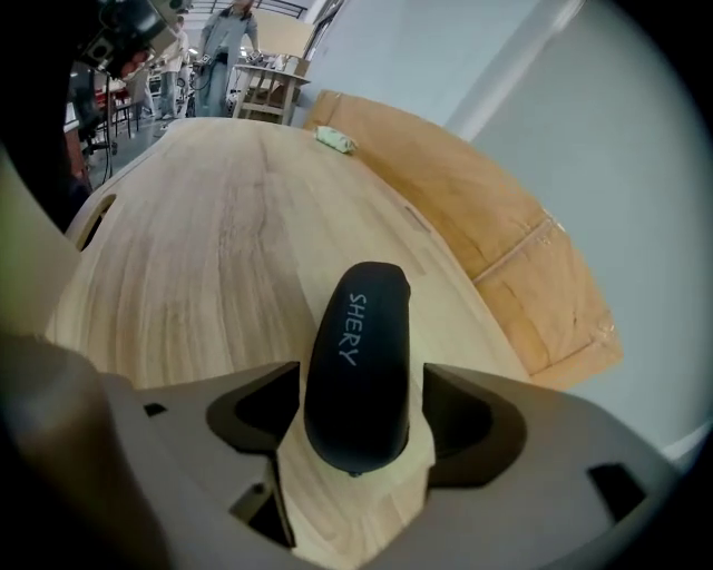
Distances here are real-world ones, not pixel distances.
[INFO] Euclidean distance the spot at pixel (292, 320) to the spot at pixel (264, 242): 10 centimeters
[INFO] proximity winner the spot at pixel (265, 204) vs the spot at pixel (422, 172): the spot at pixel (265, 204)
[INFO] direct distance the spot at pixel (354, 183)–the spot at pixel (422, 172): 25 centimeters
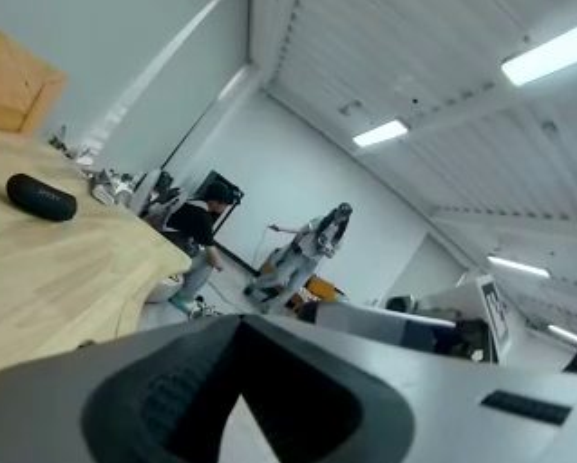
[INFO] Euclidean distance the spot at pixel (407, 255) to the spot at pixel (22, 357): 546 centimeters
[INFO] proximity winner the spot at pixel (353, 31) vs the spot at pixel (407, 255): the spot at pixel (353, 31)
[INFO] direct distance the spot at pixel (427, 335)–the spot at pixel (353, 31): 288 centimeters
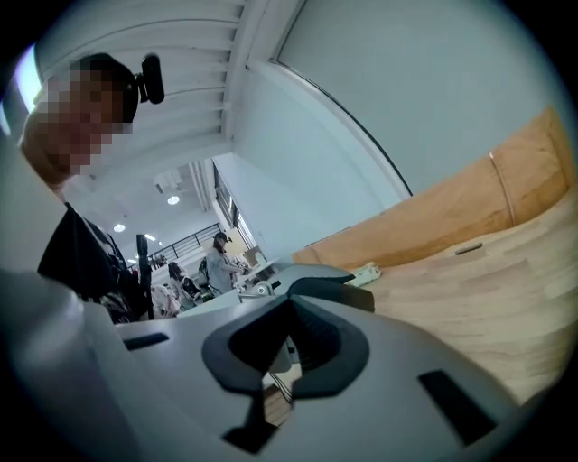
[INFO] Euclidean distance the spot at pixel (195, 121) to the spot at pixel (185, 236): 397 centimeters
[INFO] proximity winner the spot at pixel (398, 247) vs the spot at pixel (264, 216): the spot at pixel (398, 247)
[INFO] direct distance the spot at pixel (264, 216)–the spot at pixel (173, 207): 424 centimeters
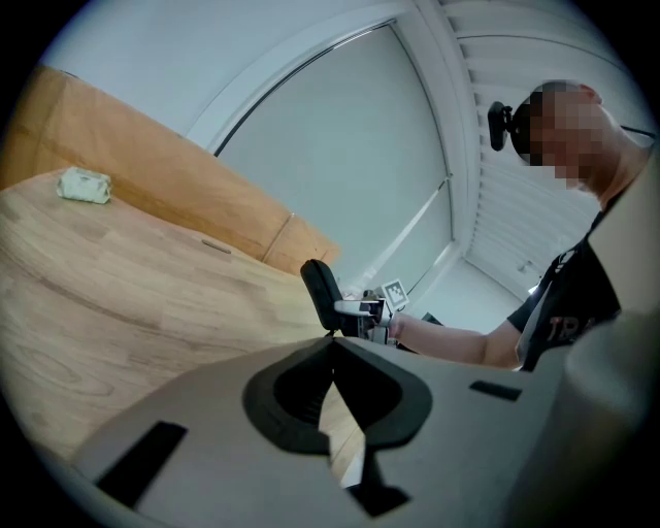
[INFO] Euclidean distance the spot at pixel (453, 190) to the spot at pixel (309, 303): 243 centimeters
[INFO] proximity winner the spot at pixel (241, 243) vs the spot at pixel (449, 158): the spot at pixel (241, 243)
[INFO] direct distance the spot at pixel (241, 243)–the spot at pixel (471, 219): 332 centimeters
